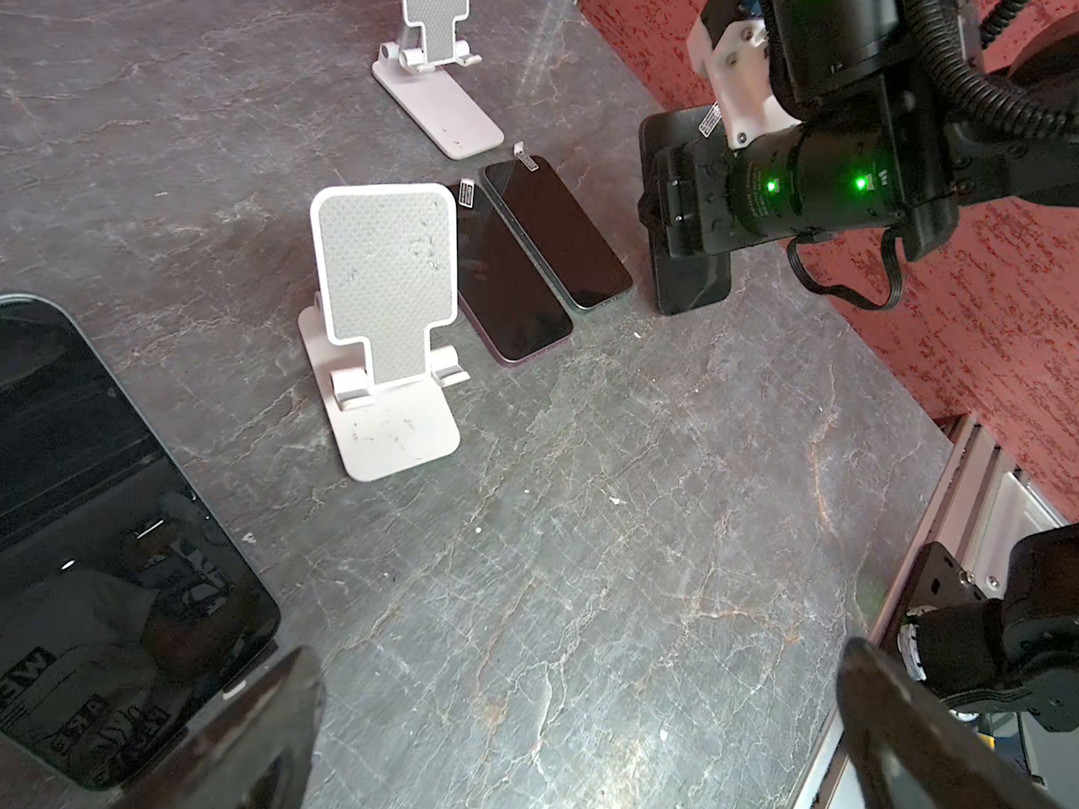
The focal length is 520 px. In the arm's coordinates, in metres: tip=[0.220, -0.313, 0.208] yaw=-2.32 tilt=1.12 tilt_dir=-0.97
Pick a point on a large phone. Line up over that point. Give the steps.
Large phone: pixel (55, 585)
Going straight down, the gripper lands at: (409, 723)
Gap right in the picture ~ -0.121 m
Gap up in the picture ~ 0.027 m
Picture right, in the arm's axes = (cos(yaw), sin(yaw)) = (cos(-2.32), sin(-2.32)) = (-0.681, -0.732)
Picture up, in the arm's axes = (-sin(yaw), cos(yaw)) = (0.732, -0.681)
Move = gap right * picture right + gap up * picture up = -0.121 * (-0.681, -0.732) + 0.027 * (0.732, -0.681) = (0.102, 0.070) m
Target = tip + move = (0.220, -0.313) + (0.102, 0.070) = (0.322, -0.243) m
Distance to move = sqrt(0.102**2 + 0.070**2) = 0.124 m
Lined up to begin with (within 0.02 m)? 0.124 >= 0.02, so no
